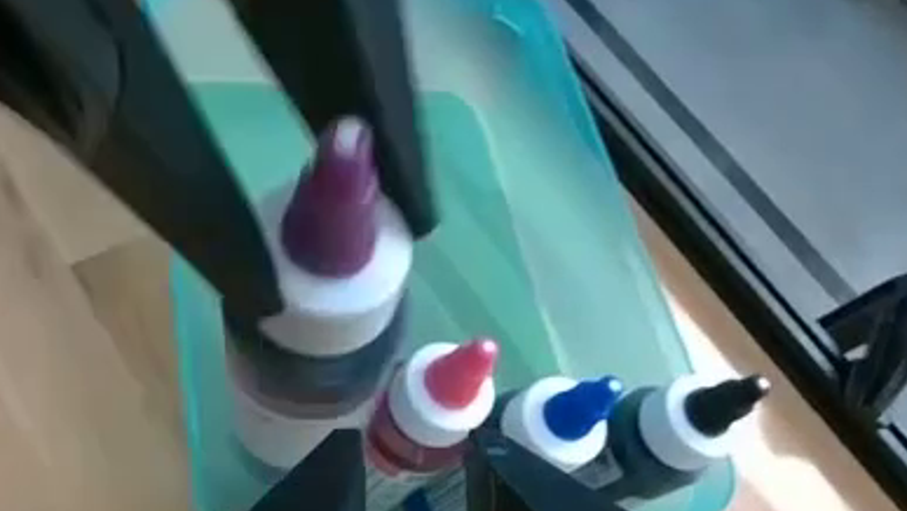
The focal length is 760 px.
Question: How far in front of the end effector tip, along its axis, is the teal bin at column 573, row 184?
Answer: 11.9in

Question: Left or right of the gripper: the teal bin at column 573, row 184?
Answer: Right

